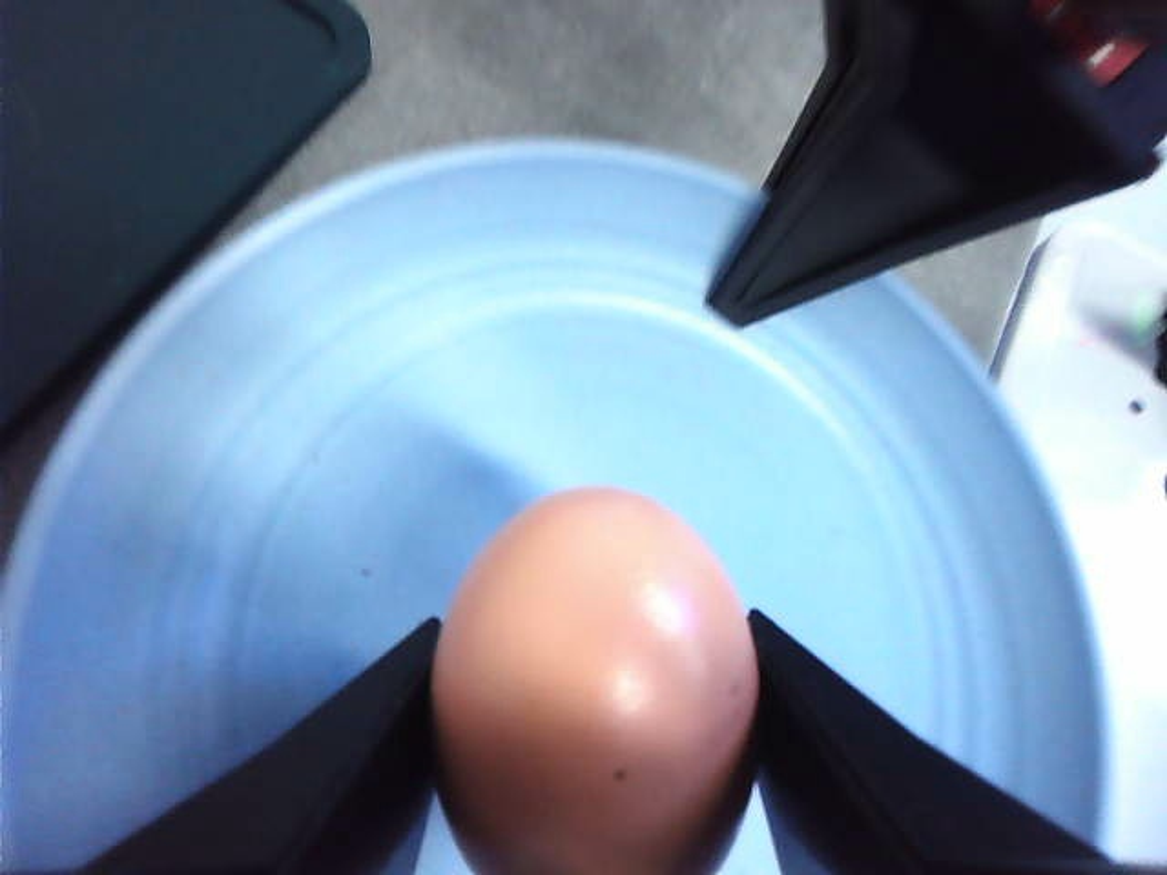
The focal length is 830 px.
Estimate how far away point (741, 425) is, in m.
0.208
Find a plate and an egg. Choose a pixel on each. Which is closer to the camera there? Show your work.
Plate: at (467, 332), depth ≈ 18.7 cm
Egg: at (593, 691), depth ≈ 9.2 cm
Compare the depths: 9.2 < 18.7
Closer to the camera: egg
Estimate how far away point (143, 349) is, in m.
0.140
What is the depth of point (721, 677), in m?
0.098
